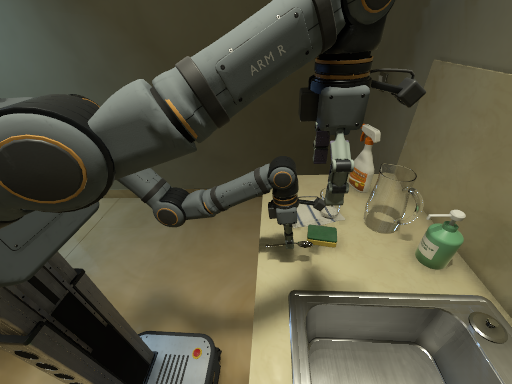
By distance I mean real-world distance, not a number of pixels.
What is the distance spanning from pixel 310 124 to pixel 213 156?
3.197 feet

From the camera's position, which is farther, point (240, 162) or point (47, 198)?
point (240, 162)

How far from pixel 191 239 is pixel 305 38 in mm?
2012

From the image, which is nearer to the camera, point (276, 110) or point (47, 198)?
point (47, 198)

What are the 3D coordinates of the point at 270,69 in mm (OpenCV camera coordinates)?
(14, -115, 210)

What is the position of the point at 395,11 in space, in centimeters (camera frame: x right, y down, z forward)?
(65.2, -84.3, 104.1)

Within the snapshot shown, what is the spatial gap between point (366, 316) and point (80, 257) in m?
2.274

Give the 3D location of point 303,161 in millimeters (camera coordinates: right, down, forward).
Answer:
(468, -300, 2194)

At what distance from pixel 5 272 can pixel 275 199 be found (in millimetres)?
491

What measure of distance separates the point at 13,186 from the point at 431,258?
84.3cm

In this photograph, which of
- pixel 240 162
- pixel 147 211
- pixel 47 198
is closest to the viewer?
pixel 47 198

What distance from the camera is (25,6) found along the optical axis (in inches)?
63.52

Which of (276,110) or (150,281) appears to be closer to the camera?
(150,281)

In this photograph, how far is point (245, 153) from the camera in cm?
218.6

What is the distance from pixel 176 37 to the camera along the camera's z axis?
5.450 ft

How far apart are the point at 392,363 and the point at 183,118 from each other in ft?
2.648

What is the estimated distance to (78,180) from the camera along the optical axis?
18.2cm

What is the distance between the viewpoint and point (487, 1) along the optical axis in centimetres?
59.0

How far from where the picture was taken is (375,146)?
1263 millimetres

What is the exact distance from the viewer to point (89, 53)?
1764 mm

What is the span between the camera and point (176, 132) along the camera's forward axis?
202 mm

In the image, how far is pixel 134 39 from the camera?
168.7 cm

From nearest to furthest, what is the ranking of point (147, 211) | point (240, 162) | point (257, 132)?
point (257, 132), point (240, 162), point (147, 211)
